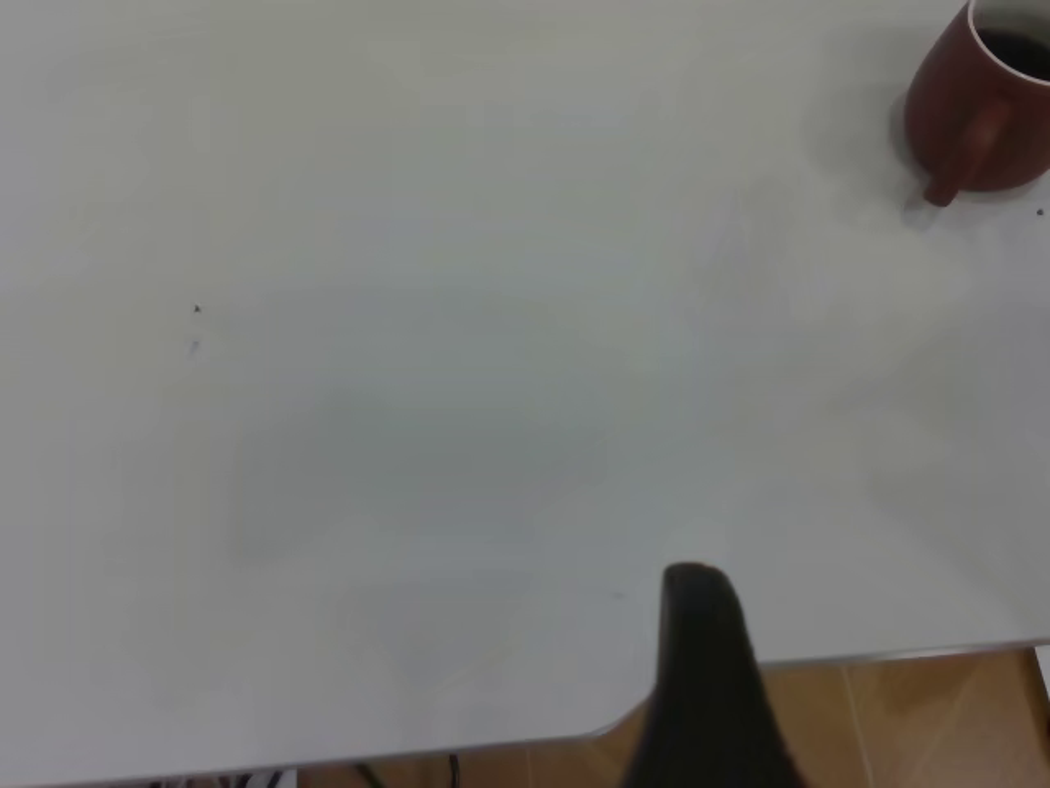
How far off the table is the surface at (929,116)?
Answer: It's 4.0 cm up.
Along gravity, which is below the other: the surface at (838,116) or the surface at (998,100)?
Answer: The surface at (838,116) is lower.
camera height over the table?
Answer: The camera is at 47.3 cm.
